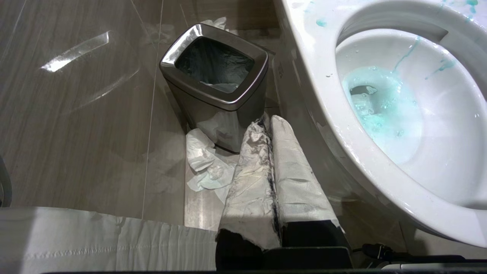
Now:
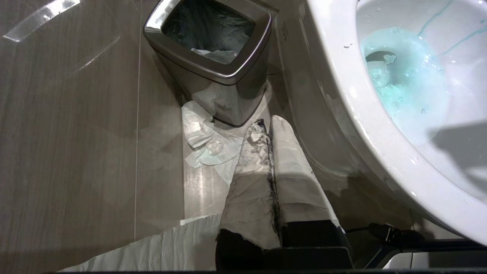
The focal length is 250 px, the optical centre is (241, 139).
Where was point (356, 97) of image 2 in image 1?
[337, 115]
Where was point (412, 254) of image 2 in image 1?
[400, 265]
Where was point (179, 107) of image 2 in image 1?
[184, 135]
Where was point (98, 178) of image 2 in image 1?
[114, 183]
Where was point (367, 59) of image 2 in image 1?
[352, 92]
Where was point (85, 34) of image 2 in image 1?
[115, 64]
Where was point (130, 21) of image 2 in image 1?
[149, 57]
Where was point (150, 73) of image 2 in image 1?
[161, 101]
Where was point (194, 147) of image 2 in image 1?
[196, 171]
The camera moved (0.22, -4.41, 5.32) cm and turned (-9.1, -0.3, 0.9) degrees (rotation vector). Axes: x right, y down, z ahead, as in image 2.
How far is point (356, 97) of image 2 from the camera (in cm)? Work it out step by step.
In image 1: (337, 115)
Lens distortion: small
Corrected for the turn = (337, 115) rotated by (9.1, 0.3, -0.9) degrees = (341, 72)
Parallax in y = 72 - 97 = -25 px
Pixels from centre = 72 - 139 = -67 px
Depth = (focal length * move down - pixels from centre * move ahead) / parallax = (250 * (-4.41) - (-67) * 5.32) / (-25) = (-1102.5 - (-356.44)) / (-25) = -746.06 / (-25) = 29.8 cm
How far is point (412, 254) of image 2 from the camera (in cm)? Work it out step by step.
In image 1: (400, 265)
Lens distortion: small
Corrected for the turn = (400, 265) rotated by (9.1, 0.3, -0.9) degrees = (393, 217)
Parallax in y = 217 - 254 = -37 px
Pixels from centre = 217 - 139 = 78 px
Depth = (focal length * move down - pixels from centre * move ahead) / parallax = (250 * (-4.41) - 78 * 5.32) / (-37) = (-1102.5 - 414.96) / (-37) = -1517.46 / (-37) = 41.0 cm
